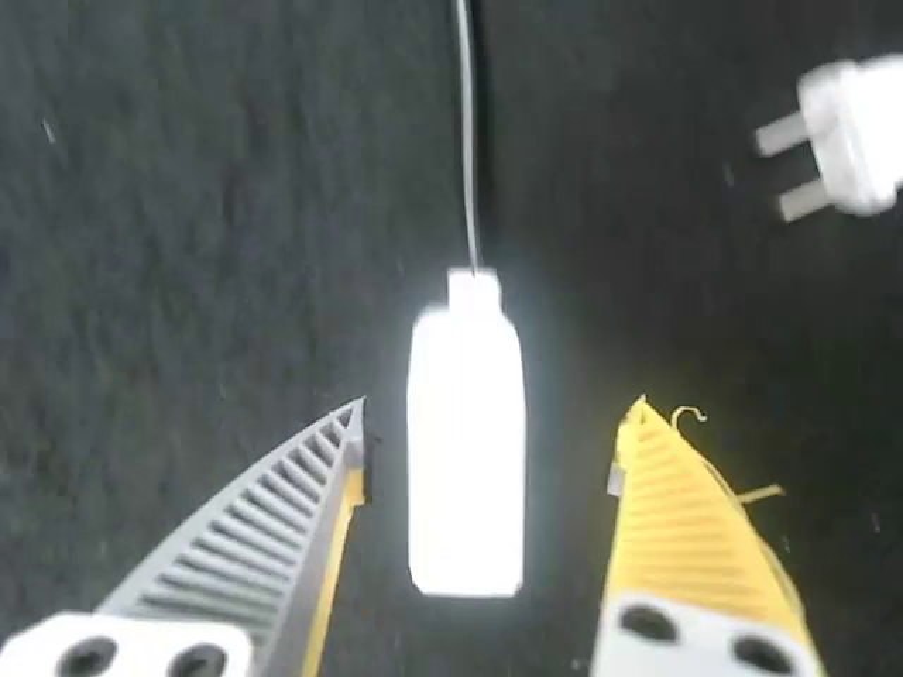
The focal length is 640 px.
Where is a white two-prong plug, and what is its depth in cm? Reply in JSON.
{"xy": [851, 102], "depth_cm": 11.2}
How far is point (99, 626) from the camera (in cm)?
7.1
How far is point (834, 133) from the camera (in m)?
0.114
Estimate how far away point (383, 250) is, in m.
0.122
